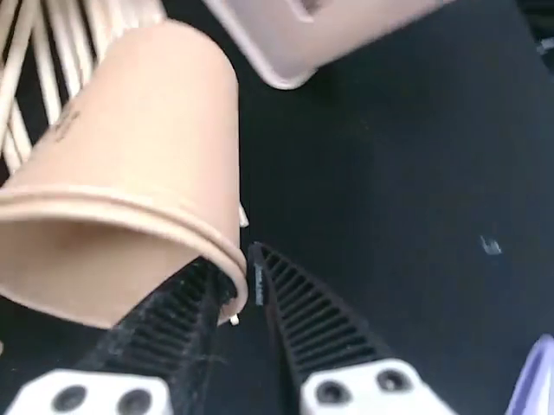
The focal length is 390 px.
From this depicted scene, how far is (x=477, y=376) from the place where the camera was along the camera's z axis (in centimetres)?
31.2

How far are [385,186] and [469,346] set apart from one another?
14.9 cm

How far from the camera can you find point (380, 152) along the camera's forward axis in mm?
274

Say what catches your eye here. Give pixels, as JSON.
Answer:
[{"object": "paper cup", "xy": [131, 173]}]

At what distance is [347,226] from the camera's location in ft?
0.853

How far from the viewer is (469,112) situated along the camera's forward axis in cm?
31.6

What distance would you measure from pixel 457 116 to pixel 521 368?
22.3 centimetres

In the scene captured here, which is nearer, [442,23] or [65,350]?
[65,350]

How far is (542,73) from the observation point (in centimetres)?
36.0

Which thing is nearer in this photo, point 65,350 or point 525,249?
point 65,350

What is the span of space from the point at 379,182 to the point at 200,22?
153 mm

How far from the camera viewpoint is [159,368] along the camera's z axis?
84 millimetres

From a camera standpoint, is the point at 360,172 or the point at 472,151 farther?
the point at 472,151

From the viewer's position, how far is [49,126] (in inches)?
7.25

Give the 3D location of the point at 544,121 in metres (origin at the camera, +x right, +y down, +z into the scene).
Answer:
(0.249, -0.074, 0.360)

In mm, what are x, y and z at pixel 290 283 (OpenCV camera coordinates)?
(5, 23, 111)

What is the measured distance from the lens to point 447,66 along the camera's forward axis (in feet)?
1.002

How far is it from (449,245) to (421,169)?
0.064 m
